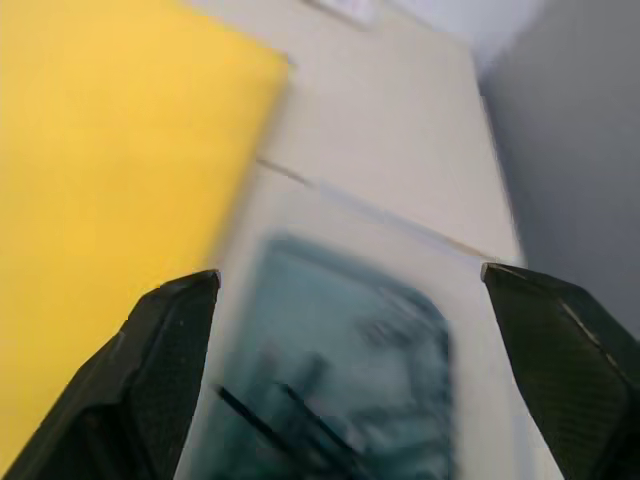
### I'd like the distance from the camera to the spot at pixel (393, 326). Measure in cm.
approximately 21.5 cm

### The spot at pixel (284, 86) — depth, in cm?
approximately 29.5 cm

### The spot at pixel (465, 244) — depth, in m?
approximately 0.322 m

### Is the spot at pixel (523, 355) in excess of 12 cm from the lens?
no

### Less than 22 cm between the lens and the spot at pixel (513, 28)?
no

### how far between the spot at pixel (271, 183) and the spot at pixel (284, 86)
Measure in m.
approximately 0.096 m

